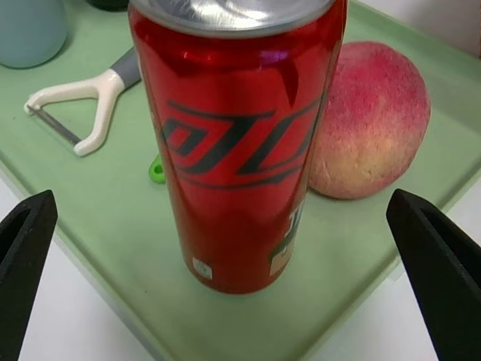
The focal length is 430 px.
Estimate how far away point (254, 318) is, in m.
0.21
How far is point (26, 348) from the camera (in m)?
0.21
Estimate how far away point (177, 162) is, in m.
0.14
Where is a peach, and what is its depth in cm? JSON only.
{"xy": [373, 119], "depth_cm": 19.6}
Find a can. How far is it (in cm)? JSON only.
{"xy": [238, 134], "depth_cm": 11.6}
